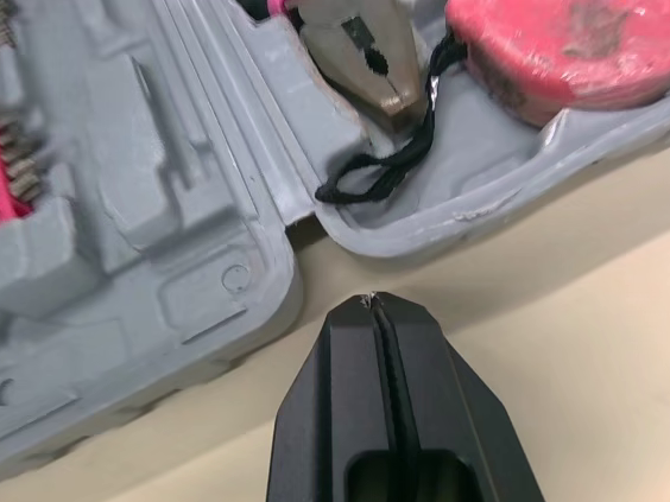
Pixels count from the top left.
In this image, the depth of the spot at pixel x=76, y=475 is roughly 0.115 meters.
Relative to the camera, the spot at pixel x=638, y=172 sits at a depth of 0.111 meters.
The spot at pixel x=552, y=230 has a depth from the camera of 0.111 meters.
The Euclidean distance from the spot at pixel x=109, y=203 to the spot at pixel x=638, y=172 measures 0.133 meters.
